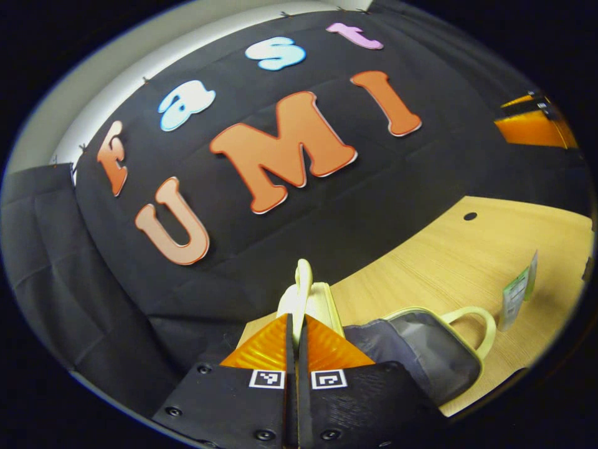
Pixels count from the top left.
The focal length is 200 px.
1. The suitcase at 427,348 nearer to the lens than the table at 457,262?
Yes.
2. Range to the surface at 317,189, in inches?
Around 24.0 in.
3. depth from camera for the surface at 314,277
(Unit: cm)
I'd estimate 69.6 cm.
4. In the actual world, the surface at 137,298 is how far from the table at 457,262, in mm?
Close to 1233 mm.
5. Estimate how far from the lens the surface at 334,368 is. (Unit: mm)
68 mm, roughly.
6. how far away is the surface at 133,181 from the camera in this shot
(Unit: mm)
Somewhere near 557 mm.
